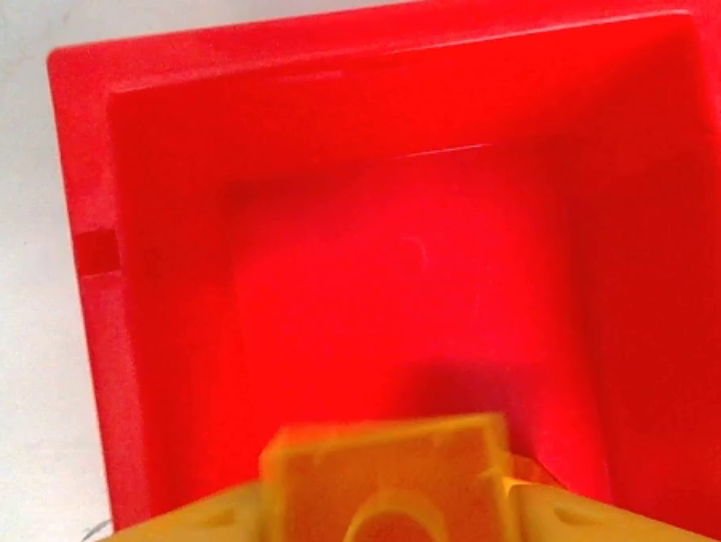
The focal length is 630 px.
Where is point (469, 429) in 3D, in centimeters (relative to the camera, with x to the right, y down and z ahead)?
(1.5, 2.1, 8.4)

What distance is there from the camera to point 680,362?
127 mm

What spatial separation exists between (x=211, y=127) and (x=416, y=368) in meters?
0.09

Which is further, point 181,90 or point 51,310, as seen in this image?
point 51,310

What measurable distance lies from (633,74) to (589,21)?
0.02m

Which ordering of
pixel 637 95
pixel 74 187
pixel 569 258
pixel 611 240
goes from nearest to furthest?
pixel 74 187 → pixel 637 95 → pixel 611 240 → pixel 569 258

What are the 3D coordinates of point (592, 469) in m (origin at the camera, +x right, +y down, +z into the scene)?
(0.067, 0.057, 0.177)

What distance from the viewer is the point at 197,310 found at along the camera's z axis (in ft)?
0.45

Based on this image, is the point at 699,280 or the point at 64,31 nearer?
the point at 699,280

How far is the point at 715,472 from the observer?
0.12m

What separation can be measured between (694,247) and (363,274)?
0.293 feet

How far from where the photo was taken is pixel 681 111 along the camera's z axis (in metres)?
0.11

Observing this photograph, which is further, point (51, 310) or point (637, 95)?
point (51, 310)

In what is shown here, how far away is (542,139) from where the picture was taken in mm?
175

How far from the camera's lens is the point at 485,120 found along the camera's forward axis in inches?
5.99

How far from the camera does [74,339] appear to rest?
0.18m

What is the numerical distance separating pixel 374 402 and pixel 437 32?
0.11m

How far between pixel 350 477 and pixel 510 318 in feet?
0.35

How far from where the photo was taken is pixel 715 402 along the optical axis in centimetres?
11.6

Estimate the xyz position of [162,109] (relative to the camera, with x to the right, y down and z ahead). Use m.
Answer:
(-0.034, -0.028, 0.110)

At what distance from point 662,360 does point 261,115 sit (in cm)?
10.0

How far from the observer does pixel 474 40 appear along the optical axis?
106 mm

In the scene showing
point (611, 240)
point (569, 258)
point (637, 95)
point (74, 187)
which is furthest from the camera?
point (569, 258)
